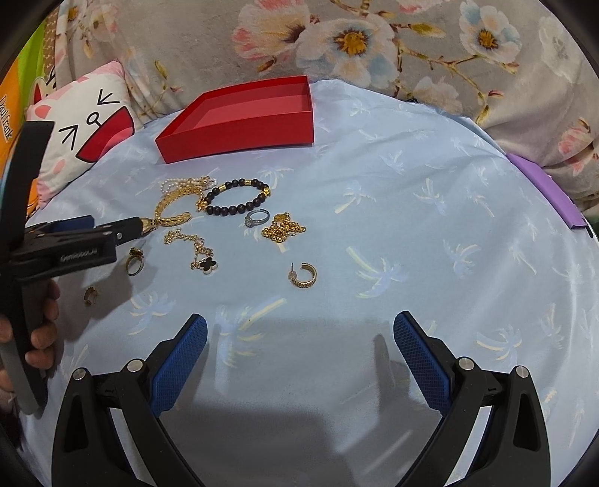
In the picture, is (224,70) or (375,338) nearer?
(375,338)

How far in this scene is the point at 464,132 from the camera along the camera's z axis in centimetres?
32.9

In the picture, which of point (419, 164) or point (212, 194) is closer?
point (212, 194)

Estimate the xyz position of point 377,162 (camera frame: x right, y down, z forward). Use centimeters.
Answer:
(9.7, -11.5, 26.9)

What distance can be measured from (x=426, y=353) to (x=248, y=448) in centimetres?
9.8

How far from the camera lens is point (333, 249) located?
17.4 centimetres

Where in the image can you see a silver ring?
(257, 217)

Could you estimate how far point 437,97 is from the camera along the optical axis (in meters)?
0.37

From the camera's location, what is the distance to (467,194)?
22.9 cm

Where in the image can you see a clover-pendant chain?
(199,251)

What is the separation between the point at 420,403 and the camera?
0.312ft

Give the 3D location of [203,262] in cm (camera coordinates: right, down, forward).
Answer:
(-7.5, 0.8, 16.8)

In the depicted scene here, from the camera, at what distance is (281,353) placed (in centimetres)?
12.2

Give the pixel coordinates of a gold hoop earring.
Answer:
(303,275)

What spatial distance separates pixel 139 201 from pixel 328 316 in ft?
0.87

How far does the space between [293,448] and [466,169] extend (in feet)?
1.20

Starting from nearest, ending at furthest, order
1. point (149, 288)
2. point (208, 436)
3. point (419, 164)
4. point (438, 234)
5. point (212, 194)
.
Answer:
point (208, 436) → point (149, 288) → point (438, 234) → point (212, 194) → point (419, 164)

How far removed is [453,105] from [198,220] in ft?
1.88

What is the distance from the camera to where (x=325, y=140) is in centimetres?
31.4

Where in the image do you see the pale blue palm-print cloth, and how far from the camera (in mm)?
[412, 225], 190 mm

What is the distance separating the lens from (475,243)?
175mm
